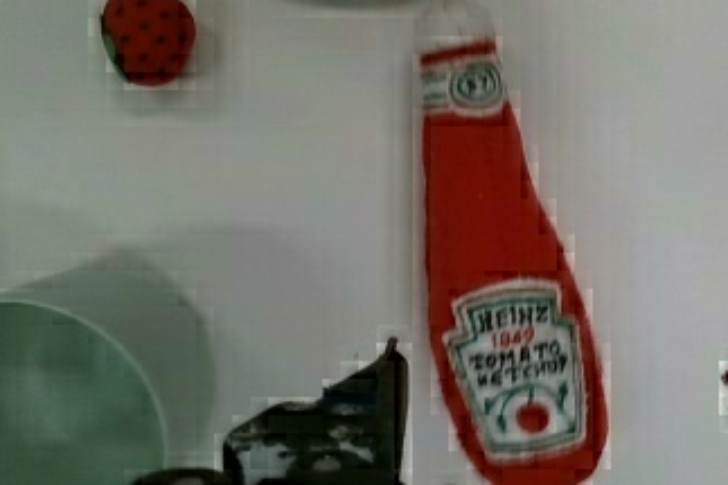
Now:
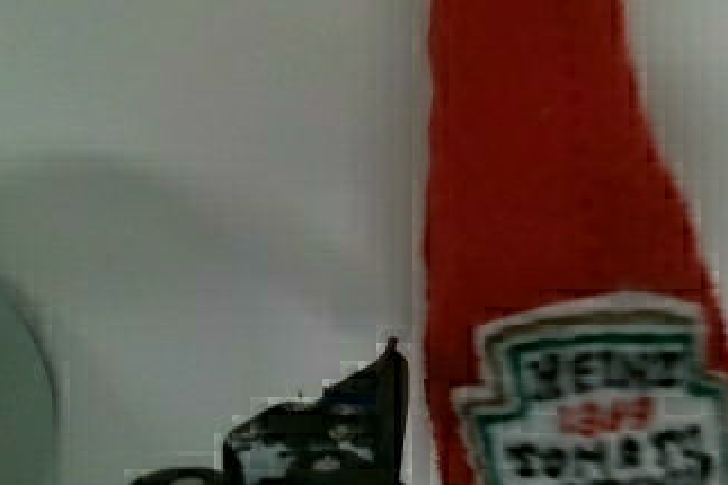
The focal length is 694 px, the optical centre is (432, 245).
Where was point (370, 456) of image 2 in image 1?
on the gripper
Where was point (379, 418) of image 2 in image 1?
on the gripper
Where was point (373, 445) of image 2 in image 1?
on the gripper
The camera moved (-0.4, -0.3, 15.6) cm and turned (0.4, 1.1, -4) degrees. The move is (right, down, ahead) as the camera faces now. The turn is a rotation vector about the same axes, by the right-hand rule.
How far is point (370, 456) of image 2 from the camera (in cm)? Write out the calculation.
In image 1: it moves with the camera, so can't triangulate
Depth: about 10.9 cm
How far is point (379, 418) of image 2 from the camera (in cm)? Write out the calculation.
In image 1: it moves with the camera, so can't triangulate
Depth: about 12.0 cm
